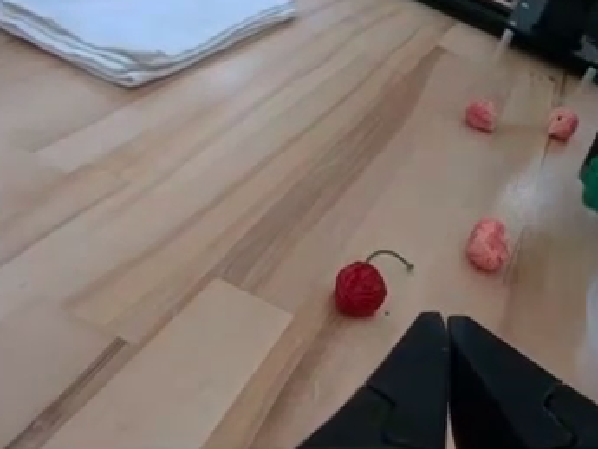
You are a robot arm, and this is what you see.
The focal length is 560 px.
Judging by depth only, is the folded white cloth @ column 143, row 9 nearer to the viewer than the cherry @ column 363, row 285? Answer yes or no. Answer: no
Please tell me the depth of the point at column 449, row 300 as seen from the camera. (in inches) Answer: around 11.6in
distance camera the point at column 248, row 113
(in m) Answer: around 0.397m
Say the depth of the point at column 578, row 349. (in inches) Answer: around 11.2in
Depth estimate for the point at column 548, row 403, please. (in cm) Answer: around 6.5cm
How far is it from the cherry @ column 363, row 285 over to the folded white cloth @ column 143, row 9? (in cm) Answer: around 30.3cm
